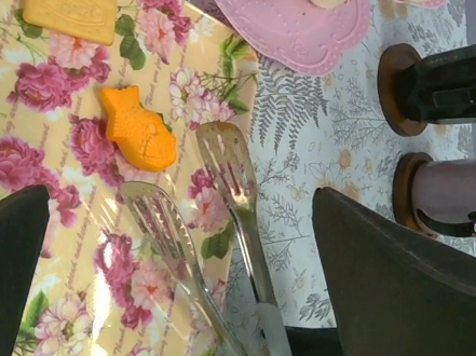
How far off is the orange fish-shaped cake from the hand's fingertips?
The gap is 13.5 cm.
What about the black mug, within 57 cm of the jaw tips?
yep
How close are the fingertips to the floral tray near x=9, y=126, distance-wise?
13.9 cm, roughly.
